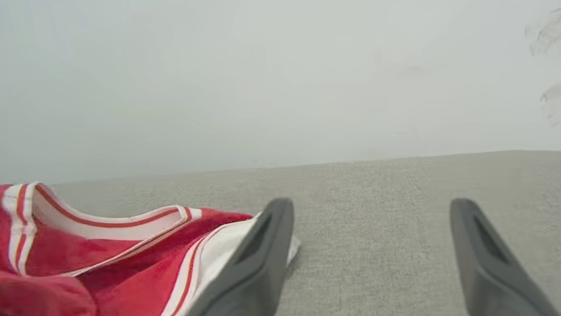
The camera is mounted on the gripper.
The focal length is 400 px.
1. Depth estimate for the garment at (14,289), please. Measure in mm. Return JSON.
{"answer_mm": 235}
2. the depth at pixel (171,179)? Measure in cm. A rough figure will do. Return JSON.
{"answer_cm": 49}
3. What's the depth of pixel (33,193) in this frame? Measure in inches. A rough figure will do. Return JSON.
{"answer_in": 12}
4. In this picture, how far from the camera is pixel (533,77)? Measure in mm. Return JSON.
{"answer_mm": 533}
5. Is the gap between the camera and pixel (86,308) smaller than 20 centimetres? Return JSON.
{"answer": false}
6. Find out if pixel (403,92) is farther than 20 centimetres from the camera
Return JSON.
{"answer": true}
